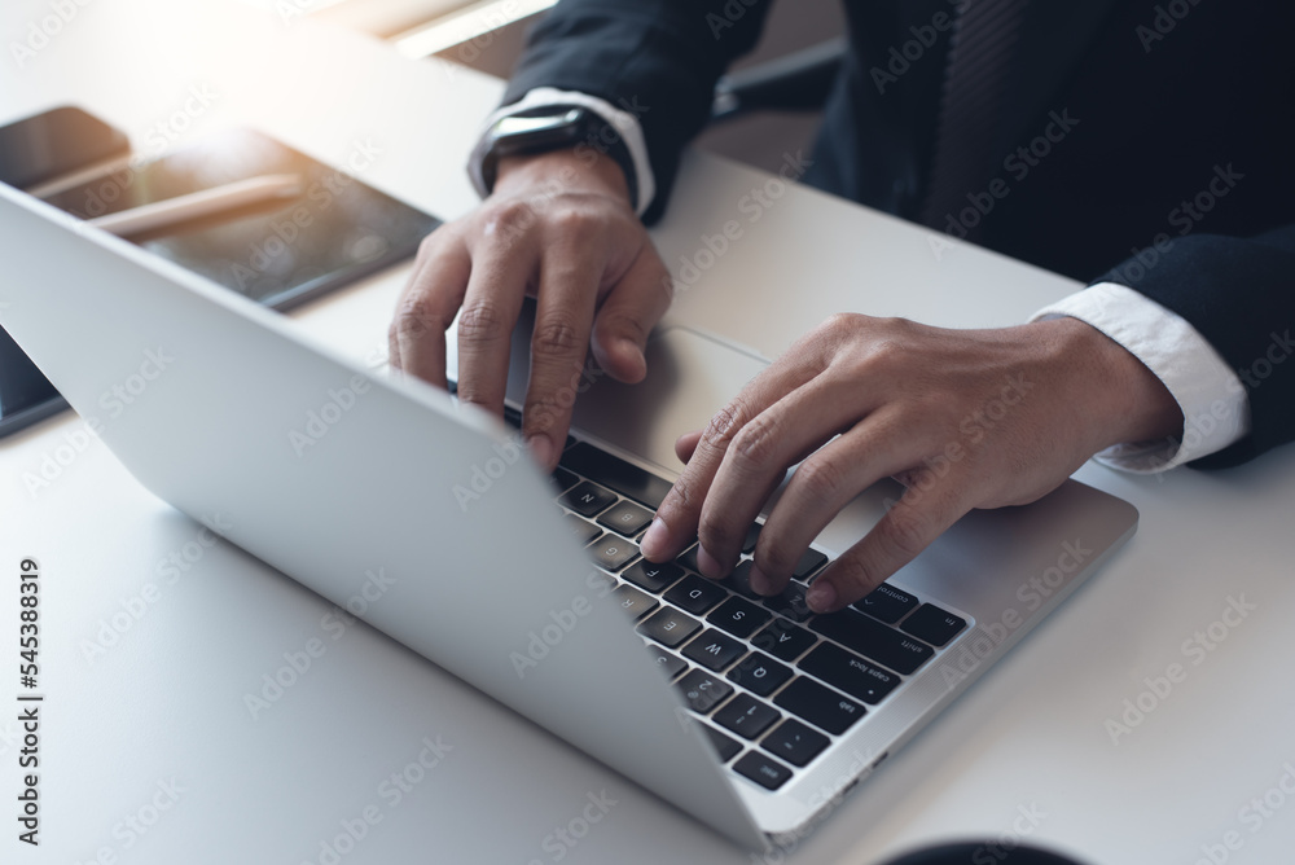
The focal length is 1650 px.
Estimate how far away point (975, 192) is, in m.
0.928
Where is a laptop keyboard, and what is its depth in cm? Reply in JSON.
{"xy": [742, 631], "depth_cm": 54.9}
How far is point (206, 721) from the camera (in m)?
0.545
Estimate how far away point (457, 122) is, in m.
0.900
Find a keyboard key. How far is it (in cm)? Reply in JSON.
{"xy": [873, 640], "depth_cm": 54.6}
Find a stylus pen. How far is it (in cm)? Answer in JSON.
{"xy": [200, 203], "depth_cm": 79.2}
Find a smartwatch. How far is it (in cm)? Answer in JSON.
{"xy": [556, 137], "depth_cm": 79.0}
